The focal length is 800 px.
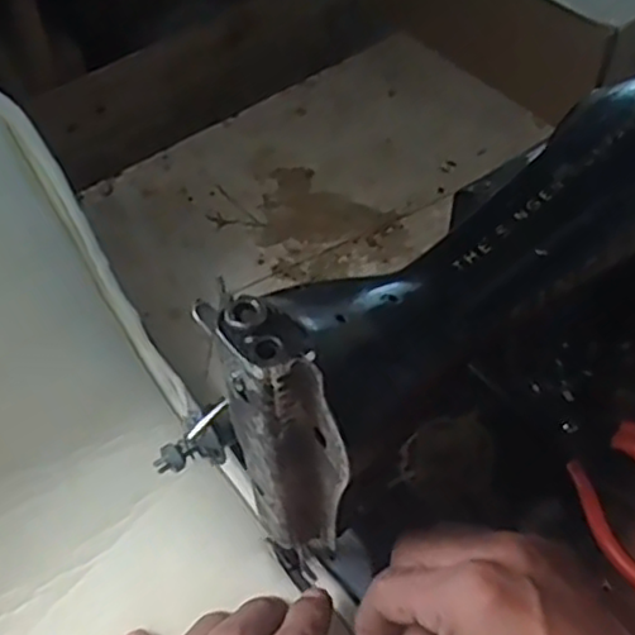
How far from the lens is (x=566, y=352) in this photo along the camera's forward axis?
444 millimetres

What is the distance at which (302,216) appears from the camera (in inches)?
22.53

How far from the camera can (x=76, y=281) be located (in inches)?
17.58

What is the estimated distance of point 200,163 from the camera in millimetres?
617

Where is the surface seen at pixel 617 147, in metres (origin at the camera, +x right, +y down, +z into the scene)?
(0.130, -0.073, 0.333)

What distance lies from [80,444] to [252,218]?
22.0 cm

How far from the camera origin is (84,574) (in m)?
0.398

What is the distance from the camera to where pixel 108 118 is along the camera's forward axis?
0.705m

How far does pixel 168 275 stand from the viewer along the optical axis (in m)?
0.547

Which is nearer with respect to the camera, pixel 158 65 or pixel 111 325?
pixel 111 325

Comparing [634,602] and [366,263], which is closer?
[634,602]

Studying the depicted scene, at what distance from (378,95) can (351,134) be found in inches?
2.15

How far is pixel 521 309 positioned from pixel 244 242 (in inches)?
11.06

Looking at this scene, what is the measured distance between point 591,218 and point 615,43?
27.2 centimetres

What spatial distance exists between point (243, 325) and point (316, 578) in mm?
184

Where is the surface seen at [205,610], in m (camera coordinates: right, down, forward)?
(-0.051, 0.136, 0.382)

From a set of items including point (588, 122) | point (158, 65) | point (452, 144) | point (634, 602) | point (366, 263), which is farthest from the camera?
point (158, 65)

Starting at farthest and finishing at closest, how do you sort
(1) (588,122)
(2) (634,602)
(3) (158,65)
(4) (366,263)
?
(3) (158,65) > (4) (366,263) > (2) (634,602) > (1) (588,122)

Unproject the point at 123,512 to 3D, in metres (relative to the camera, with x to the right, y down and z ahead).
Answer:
(-0.096, 0.097, 0.413)

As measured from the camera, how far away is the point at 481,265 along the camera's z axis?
1.032ft

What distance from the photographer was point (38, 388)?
16.30 inches

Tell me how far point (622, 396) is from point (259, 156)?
1.078 ft

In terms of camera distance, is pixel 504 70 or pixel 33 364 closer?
pixel 33 364
